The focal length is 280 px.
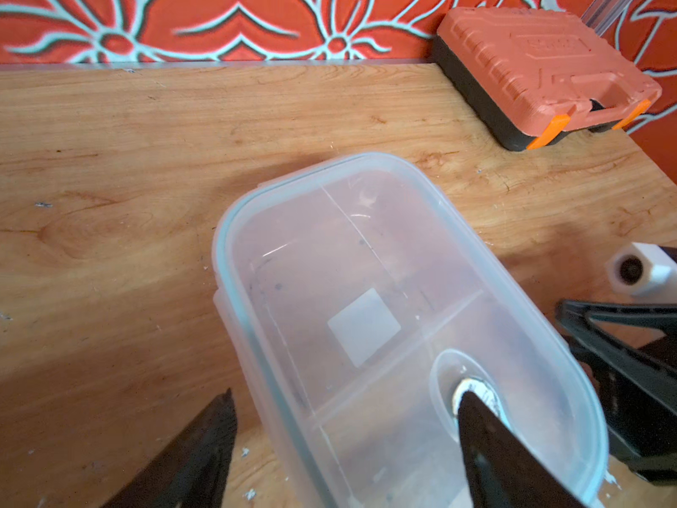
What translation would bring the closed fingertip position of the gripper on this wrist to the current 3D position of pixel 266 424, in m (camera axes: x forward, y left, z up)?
(0.070, 0.043, -0.044)

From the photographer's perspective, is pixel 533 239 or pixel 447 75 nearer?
pixel 533 239

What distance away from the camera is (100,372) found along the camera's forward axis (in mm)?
161

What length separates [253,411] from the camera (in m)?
0.17

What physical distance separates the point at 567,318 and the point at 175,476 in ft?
0.66

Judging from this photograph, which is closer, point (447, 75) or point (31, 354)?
point (31, 354)

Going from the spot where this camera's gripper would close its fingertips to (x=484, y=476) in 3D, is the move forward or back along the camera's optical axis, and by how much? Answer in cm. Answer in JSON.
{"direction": "back", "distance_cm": 1.7}

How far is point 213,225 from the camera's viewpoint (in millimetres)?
213

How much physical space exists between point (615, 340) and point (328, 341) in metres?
0.16

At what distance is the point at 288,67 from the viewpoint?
310mm

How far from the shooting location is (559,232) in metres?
0.29

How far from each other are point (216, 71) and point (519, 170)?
1.117 feet

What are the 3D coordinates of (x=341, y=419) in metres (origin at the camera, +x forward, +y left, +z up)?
(0.176, -0.002, -0.094)

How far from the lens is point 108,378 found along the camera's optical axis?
16.1cm

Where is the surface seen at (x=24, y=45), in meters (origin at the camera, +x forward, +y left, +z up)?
(0.248, 0.274, 0.171)

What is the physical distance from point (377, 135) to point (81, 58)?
29.3cm

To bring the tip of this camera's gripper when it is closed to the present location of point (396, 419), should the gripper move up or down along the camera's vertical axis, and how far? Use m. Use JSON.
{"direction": "down", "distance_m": 0.050}

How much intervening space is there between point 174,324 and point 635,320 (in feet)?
0.90

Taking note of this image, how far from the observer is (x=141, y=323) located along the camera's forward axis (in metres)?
0.18

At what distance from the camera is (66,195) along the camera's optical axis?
0.20m

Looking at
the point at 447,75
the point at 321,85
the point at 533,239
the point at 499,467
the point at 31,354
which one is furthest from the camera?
the point at 447,75

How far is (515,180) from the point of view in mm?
309

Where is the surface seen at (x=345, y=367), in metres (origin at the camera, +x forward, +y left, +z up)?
(0.189, -0.005, -0.069)

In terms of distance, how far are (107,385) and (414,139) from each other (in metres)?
0.31

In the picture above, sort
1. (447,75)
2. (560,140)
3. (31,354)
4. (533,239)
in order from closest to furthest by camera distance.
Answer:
1. (31,354)
2. (533,239)
3. (560,140)
4. (447,75)

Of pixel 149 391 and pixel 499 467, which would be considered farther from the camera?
pixel 149 391

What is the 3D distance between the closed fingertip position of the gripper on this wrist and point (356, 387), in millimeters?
95
